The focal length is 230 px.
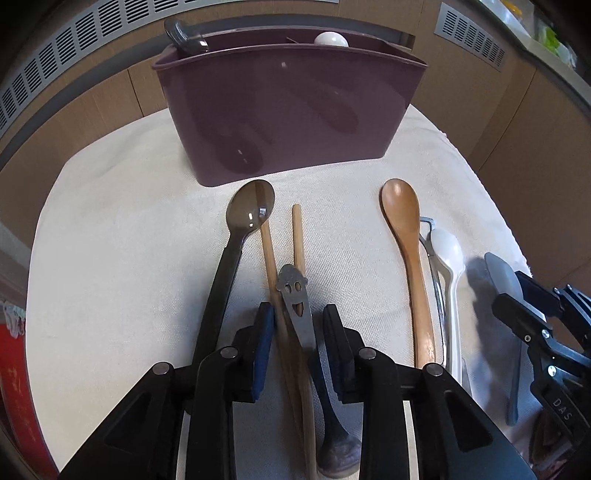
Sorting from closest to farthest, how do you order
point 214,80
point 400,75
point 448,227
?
1. point 214,80
2. point 400,75
3. point 448,227

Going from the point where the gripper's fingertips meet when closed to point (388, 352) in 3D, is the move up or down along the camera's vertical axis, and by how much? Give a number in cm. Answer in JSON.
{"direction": "down", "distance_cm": 2.5}

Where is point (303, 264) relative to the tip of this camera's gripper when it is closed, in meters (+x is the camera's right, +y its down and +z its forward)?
(0.004, -0.026, 0.008)

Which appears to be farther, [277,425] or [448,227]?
[448,227]

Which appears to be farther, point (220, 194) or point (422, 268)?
point (220, 194)

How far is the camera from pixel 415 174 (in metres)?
0.184

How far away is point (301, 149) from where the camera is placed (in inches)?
6.26

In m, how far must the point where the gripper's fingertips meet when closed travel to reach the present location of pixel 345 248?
0.051

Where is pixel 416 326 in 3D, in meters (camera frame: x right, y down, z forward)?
(0.074, 0.048, 0.121)

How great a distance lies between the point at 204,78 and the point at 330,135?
0.100 metres

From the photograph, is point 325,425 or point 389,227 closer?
point 325,425

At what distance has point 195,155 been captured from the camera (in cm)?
13.7

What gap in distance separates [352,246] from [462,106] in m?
0.549

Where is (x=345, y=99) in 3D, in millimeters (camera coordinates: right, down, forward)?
(33, -100, 125)

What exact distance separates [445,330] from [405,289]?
0.043 m

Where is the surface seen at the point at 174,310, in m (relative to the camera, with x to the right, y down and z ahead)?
(-0.075, 0.037, 0.121)

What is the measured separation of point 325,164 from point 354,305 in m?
0.118

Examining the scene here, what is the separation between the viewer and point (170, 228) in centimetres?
14.7

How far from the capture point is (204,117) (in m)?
0.110

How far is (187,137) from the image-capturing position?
121mm

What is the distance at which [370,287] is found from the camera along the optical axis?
13.5 centimetres

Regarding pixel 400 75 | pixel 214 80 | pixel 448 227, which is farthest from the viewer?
pixel 448 227

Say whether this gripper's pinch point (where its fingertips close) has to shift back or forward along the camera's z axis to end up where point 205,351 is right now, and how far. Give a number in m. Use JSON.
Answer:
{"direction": "back", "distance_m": 0.021}

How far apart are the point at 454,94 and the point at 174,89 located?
551 mm

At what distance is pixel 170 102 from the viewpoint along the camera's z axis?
9.7 cm

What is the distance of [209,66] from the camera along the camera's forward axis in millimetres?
81

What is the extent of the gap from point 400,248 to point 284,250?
0.264 feet
